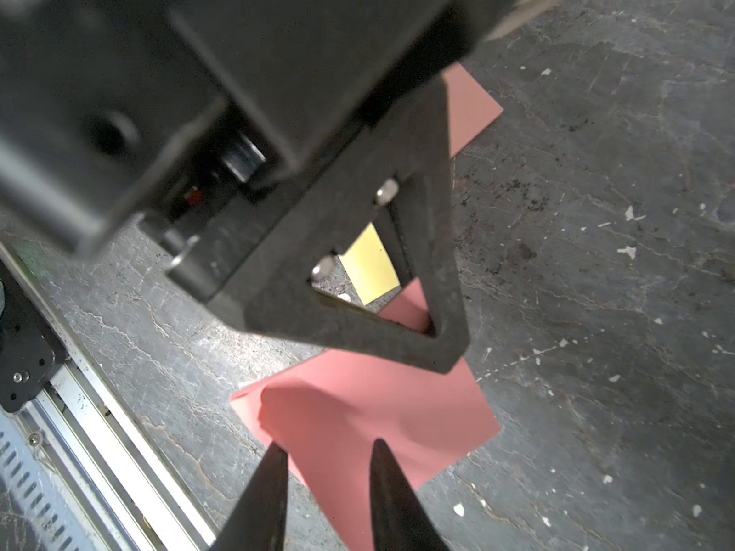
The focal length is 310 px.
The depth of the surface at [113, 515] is 23.4 cm.
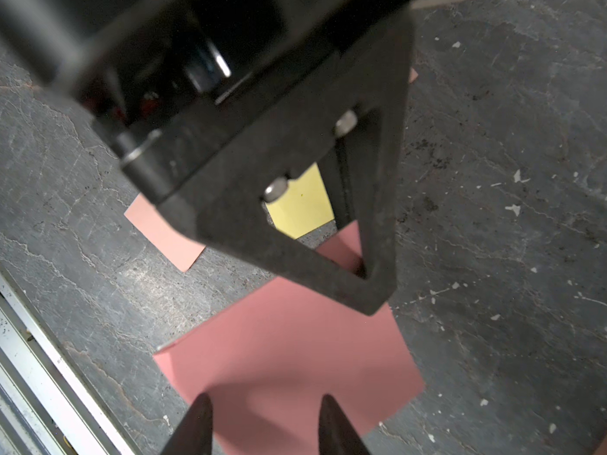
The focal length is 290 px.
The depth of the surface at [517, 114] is 26.1 cm.
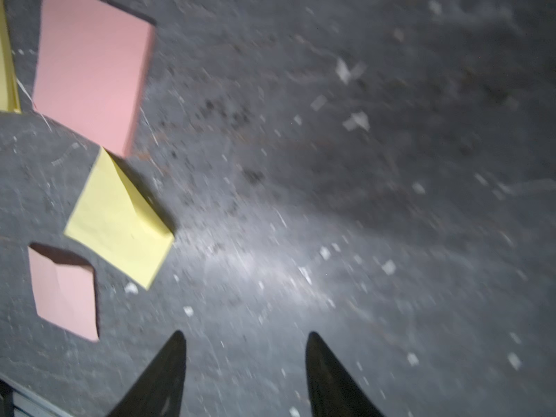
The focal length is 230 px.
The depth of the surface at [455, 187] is 13.3 cm.
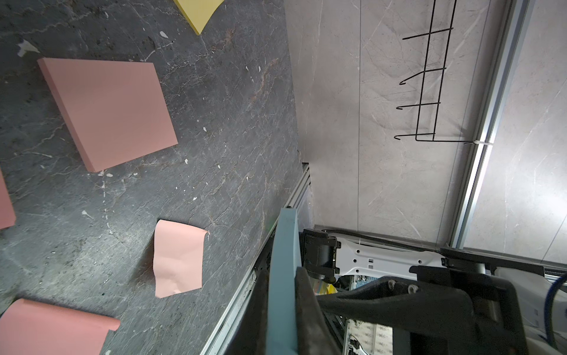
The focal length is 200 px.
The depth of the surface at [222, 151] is 30.4 cm.
